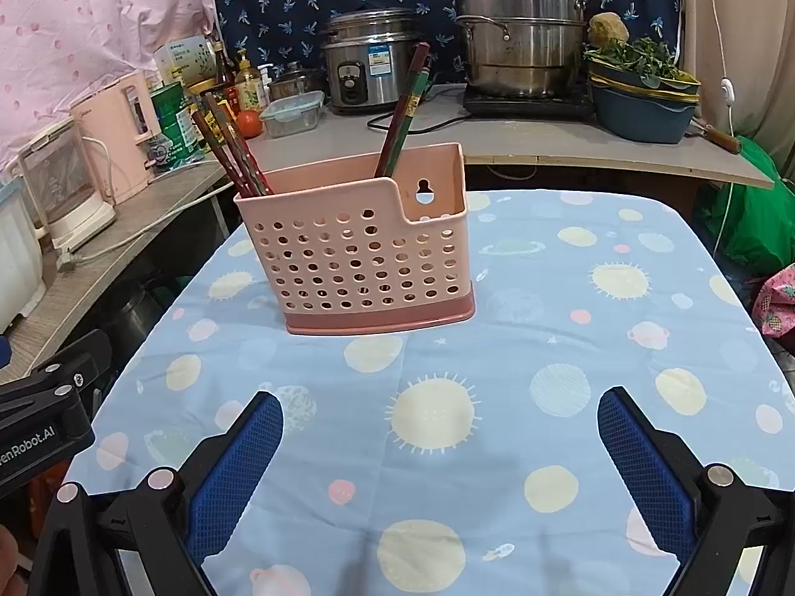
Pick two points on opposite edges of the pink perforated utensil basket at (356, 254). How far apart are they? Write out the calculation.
Actual span ~ 15.8 cm
Edge pixels: (345, 157), (370, 333)
Span in the image = sqrt((370 - 345)**2 + (333 - 157)**2) = 178 px
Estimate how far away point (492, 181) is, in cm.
63.0
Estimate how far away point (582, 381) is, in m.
0.28
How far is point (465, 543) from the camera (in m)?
0.20
